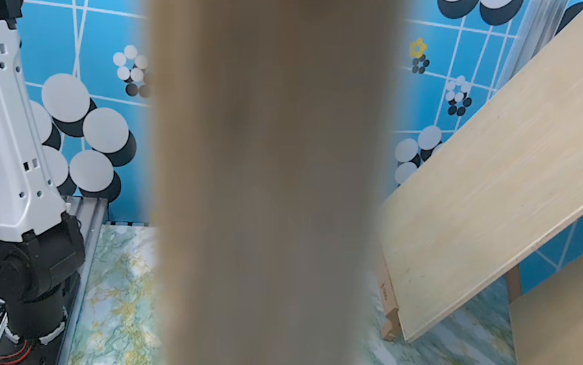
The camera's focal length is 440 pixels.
> I want to know how far the spot at pixel x=111, y=338 is from the camera. Reply in plain English.
Somewhere near 19.3 inches.
> Let me know the depth of the spot at pixel x=578, y=29. Reply in plain English.
It's 26.3 inches away.
> What's the depth of the spot at pixel x=72, y=297 in this frame? Reply in plain English.
Around 20.7 inches.
> hey which is further back, the spot at pixel x=434, y=23 or the spot at pixel x=397, y=280
Reply in plain English.
My answer is the spot at pixel x=434, y=23.
> What's the depth of the spot at pixel x=580, y=51 in this frame? Reply in plain English.
About 24.8 inches from the camera.
> How far back from the lens is the spot at pixel x=70, y=184? Reply in plain English.
Roughly 28.1 inches.
> Please compute the straight-line distance between the spot at pixel x=434, y=23 and the spot at pixel x=397, y=280. Reply in plain English.
Roughly 16.3 inches.
